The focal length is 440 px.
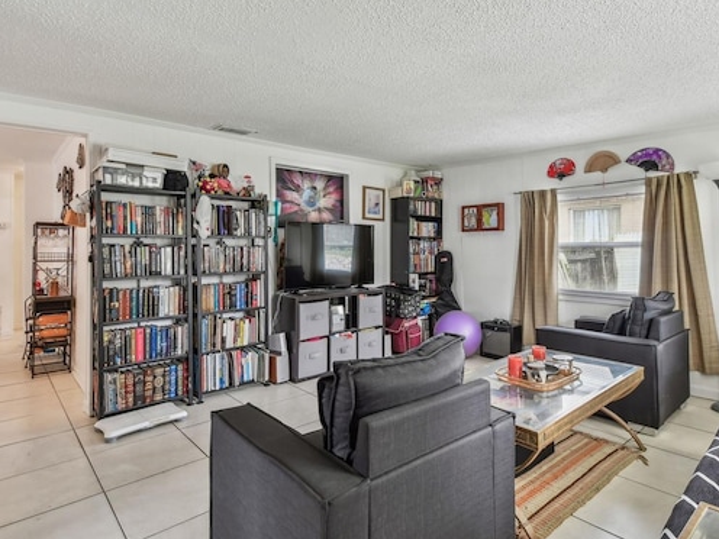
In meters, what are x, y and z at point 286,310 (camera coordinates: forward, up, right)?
(4.14, -0.38, -0.69)

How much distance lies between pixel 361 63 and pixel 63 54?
5.29ft

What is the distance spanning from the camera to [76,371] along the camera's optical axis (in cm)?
439

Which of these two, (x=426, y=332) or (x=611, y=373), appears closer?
(x=611, y=373)

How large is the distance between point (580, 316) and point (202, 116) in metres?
4.07

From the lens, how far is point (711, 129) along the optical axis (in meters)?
3.62

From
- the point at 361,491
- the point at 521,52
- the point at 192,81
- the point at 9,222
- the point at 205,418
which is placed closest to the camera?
the point at 361,491

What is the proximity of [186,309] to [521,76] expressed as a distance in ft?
10.1

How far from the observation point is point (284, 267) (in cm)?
432

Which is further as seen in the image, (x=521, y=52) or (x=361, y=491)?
(x=521, y=52)

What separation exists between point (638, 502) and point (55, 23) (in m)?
3.65

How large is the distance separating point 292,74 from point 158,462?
248 cm

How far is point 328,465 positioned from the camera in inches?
51.4

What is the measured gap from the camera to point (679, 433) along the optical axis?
9.62ft

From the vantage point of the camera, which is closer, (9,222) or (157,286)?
(157,286)

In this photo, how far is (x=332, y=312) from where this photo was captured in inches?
172

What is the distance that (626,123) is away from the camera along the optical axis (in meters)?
3.57

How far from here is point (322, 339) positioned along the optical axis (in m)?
4.32

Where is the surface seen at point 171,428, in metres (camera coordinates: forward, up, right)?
(3.19, -1.13, -1.34)

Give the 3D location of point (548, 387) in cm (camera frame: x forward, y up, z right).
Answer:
(229, -62, 100)

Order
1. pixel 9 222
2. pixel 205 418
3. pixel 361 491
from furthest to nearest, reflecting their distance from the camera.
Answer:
pixel 9 222 > pixel 205 418 > pixel 361 491

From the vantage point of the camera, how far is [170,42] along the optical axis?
2.22 m

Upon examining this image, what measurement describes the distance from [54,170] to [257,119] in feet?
11.4
